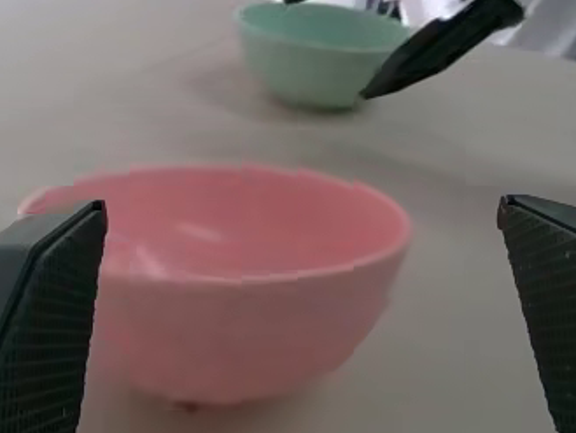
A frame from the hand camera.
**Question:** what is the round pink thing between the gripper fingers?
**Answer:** it's a pink bowl.

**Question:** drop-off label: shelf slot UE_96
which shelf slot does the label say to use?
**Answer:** UE_96

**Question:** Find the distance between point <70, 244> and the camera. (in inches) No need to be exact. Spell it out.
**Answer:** three inches

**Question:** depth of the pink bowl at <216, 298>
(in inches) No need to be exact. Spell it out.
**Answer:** eight inches

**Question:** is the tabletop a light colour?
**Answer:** yes, it is

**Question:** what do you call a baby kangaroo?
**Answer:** a joey

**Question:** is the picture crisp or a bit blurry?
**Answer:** a bit blurry

